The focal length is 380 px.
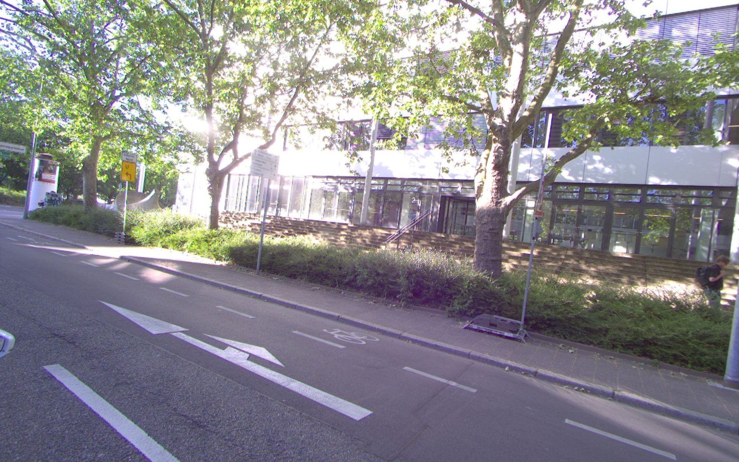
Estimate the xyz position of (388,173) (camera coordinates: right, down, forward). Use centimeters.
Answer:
(114, -415, 2421)

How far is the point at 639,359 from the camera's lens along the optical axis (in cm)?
652

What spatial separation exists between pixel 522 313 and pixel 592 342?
4.17 ft

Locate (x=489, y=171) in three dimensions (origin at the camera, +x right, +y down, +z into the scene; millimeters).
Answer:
(2707, -1534, 8726)

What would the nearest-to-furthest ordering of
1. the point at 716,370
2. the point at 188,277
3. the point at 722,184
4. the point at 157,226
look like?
1. the point at 716,370
2. the point at 188,277
3. the point at 157,226
4. the point at 722,184

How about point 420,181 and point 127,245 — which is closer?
point 127,245

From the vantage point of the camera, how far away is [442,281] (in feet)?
28.0

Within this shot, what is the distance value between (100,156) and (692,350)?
27.2 meters

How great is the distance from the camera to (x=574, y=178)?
18.7 m

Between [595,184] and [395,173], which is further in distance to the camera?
[395,173]

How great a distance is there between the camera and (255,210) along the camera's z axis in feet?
100

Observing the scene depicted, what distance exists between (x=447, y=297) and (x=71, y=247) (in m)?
13.1

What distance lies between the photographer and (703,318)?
7036 mm

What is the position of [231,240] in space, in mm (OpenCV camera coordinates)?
(-4950, -41, 13407)

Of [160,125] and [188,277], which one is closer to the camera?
[188,277]

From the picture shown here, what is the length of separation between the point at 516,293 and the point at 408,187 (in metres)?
16.8

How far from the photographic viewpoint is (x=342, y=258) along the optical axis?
10.2 meters

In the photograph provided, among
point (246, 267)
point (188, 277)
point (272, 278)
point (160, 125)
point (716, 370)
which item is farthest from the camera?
point (160, 125)

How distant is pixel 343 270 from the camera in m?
10.3

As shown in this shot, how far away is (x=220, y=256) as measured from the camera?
12645 millimetres

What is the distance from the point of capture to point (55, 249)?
1219cm

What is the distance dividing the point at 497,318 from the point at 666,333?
2.79 meters

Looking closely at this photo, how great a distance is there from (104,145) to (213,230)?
476 inches
